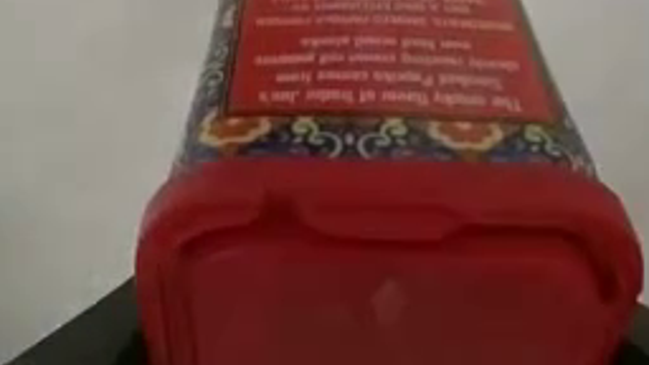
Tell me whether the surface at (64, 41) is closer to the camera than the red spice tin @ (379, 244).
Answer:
no
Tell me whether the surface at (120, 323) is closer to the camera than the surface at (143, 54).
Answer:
yes
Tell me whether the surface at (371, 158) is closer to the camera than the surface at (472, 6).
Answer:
yes
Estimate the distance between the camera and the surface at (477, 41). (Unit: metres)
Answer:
0.089 metres
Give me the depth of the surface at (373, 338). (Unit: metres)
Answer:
0.076 metres
